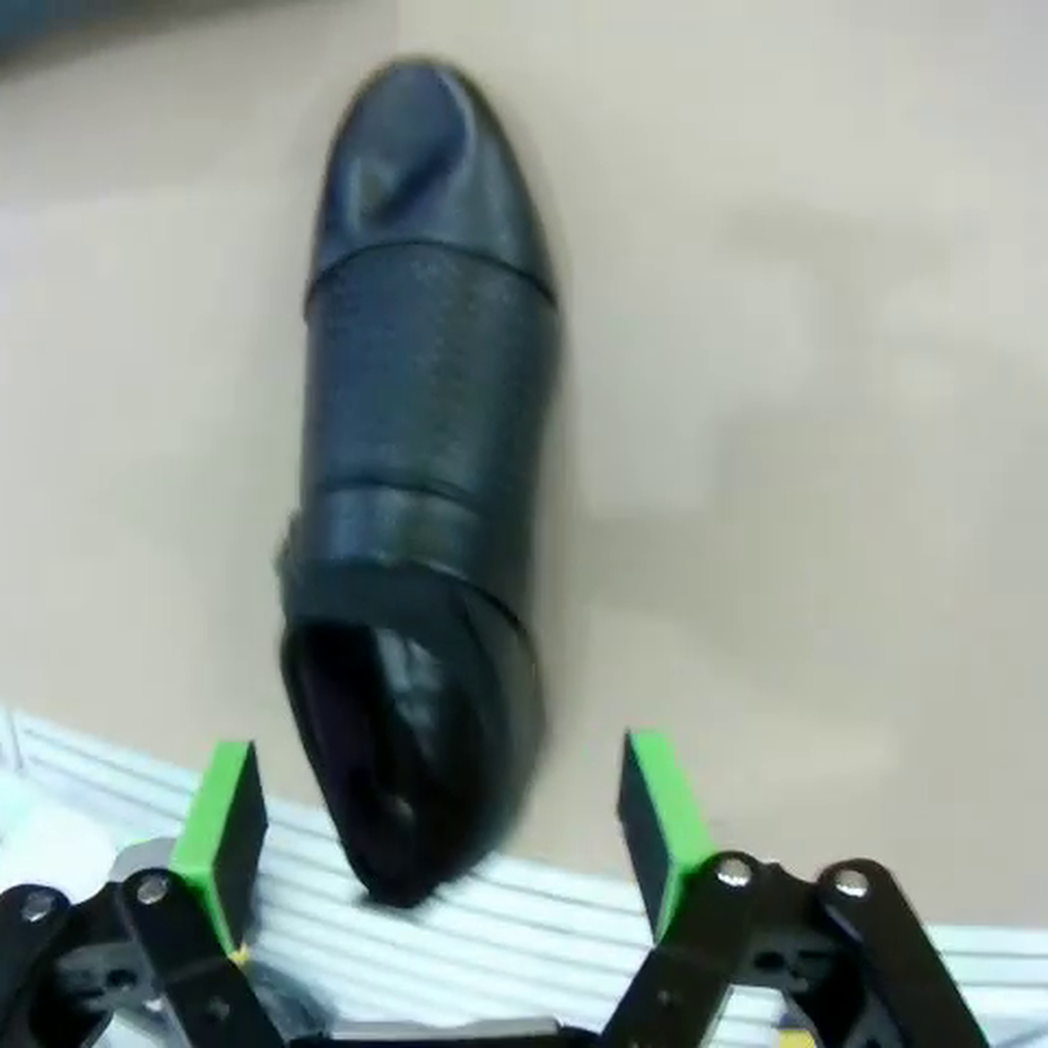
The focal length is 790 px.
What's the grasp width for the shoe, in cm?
In reality, the shoe is 6.7 centimetres wide.
